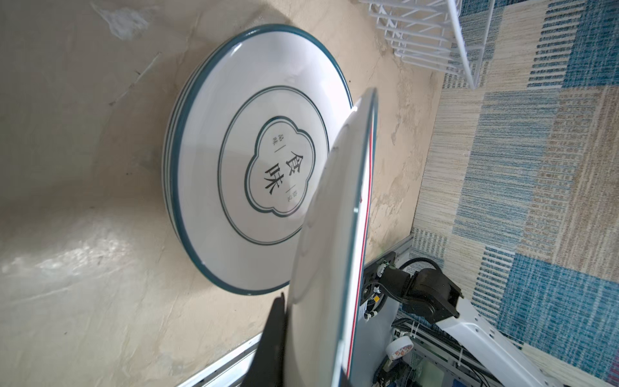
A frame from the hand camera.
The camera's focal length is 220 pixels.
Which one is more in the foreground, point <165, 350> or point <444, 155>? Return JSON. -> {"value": "point <165, 350>"}
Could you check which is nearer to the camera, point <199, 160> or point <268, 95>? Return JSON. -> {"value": "point <199, 160>"}
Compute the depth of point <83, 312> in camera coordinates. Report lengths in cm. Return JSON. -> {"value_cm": 12.6}
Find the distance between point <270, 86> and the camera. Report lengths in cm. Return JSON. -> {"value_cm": 17.0}
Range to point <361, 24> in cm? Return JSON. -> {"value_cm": 27.5}
